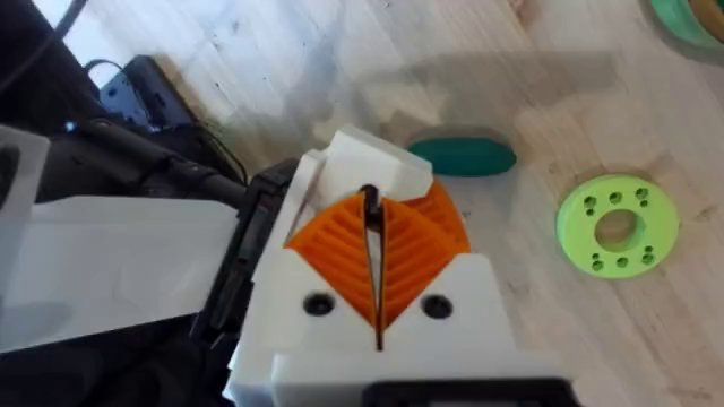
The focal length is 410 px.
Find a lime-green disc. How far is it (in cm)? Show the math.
Position in the image: (622, 259)
Edges: (617, 175), (617, 277)
Apparent size = 277 - 175 = 102 px
Real size: about 8.7 cm
Depth = focal length * real size / apparent size = 410 * 8.7 / 102 = 35.0 cm
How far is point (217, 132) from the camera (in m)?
0.404
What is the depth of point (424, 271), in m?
0.131
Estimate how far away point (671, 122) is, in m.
0.325
